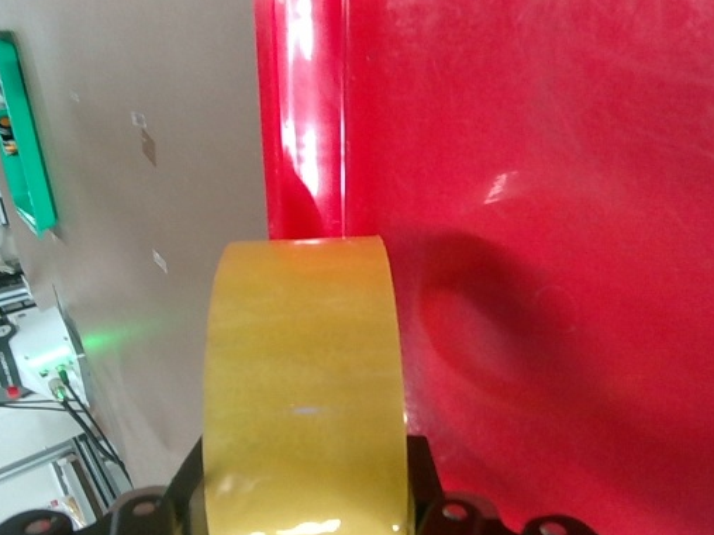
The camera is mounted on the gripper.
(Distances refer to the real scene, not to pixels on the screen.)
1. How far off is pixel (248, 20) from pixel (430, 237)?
157 mm
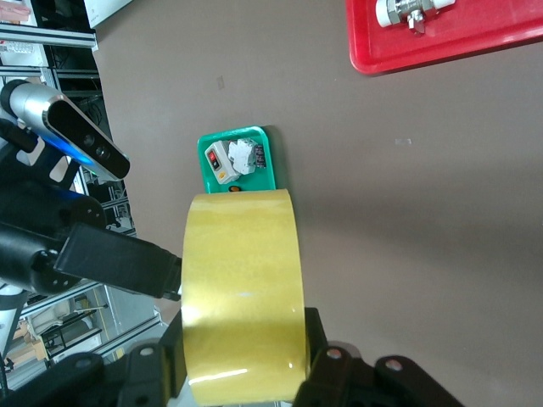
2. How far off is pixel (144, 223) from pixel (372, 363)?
996 mm
